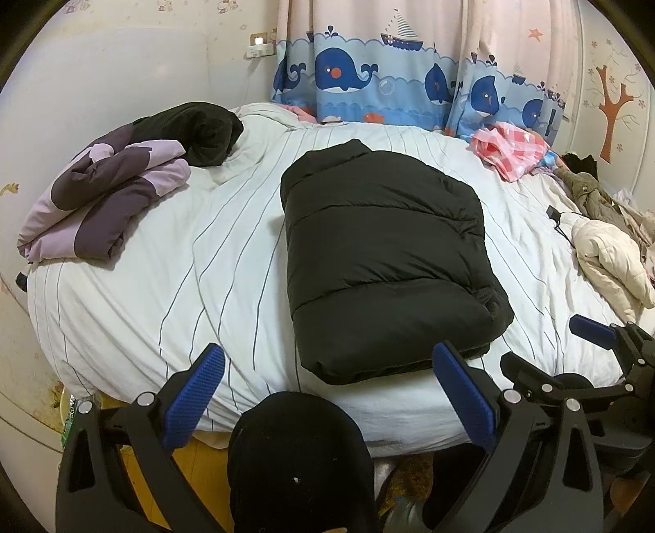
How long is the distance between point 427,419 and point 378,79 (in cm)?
120.3

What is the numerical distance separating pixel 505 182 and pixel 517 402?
3.033ft

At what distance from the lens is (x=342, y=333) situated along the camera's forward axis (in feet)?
0.656

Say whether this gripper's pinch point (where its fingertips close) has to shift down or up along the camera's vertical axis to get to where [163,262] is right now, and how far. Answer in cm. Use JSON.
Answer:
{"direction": "up", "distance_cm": 5.4}

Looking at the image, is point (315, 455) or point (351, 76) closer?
point (315, 455)

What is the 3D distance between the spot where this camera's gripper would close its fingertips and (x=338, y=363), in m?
0.074

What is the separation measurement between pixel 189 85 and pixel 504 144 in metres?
1.455

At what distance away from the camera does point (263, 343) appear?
29.8 cm

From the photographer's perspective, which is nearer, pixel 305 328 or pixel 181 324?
pixel 305 328

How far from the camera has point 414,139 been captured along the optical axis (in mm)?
835

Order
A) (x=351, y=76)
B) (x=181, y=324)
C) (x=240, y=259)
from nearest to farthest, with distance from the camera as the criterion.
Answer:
(x=181, y=324) → (x=240, y=259) → (x=351, y=76)

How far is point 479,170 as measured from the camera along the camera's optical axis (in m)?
0.698

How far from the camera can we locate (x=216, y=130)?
49.9cm

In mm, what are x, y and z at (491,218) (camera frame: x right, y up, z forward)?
(378, 130, 486)

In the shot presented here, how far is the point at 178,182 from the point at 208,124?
17.0 cm

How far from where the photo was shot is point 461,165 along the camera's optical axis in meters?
0.716

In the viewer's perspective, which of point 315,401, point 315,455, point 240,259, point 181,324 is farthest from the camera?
point 240,259

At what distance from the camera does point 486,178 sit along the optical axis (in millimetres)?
656

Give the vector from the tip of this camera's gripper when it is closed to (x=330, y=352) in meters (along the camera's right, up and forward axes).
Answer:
(0.002, -0.028, 0.065)

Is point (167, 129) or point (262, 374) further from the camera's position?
point (167, 129)

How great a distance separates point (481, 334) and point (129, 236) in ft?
1.699

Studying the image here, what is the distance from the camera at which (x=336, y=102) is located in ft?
3.037

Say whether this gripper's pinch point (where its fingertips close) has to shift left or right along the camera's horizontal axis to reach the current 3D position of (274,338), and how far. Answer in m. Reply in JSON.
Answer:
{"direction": "left", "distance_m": 0.067}

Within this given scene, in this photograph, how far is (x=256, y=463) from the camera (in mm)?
169

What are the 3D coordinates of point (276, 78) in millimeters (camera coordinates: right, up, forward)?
(-238, 905, 882)

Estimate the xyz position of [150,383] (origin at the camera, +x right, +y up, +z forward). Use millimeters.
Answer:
(-241, -148, 252)

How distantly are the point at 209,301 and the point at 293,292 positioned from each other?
0.521 ft
